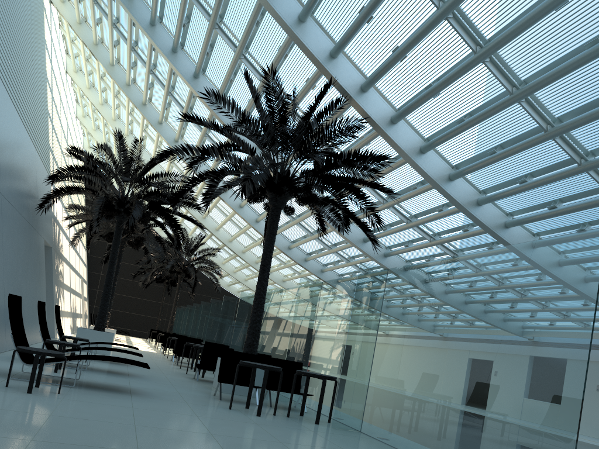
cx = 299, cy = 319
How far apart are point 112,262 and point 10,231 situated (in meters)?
4.12

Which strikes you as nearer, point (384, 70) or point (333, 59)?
point (384, 70)

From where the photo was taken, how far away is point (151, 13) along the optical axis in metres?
15.1

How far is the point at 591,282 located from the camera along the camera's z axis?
4.56m

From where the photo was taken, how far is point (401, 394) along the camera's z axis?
714cm

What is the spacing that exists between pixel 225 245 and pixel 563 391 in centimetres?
2556

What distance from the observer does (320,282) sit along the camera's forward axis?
35.7ft

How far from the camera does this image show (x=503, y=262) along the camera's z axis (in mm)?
5687

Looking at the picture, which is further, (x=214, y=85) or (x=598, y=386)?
(x=598, y=386)

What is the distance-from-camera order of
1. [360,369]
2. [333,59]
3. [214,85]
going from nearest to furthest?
[360,369], [333,59], [214,85]

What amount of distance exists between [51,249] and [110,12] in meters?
8.37

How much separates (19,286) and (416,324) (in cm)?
981

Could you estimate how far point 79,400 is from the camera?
20.7ft

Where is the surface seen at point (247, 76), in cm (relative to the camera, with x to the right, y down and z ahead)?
(-102, -479, 1007)

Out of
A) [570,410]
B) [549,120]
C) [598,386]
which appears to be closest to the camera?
[570,410]

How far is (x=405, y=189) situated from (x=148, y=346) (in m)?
16.4

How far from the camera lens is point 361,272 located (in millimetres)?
8070

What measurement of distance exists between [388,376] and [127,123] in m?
22.8

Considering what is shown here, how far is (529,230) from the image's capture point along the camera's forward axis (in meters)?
12.8

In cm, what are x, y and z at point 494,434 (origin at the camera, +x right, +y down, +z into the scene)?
(203, 120, 532)

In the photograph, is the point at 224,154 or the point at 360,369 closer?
the point at 360,369

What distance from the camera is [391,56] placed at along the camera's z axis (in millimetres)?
9956

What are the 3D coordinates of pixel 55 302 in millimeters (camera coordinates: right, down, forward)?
(-9041, -624, 18926)
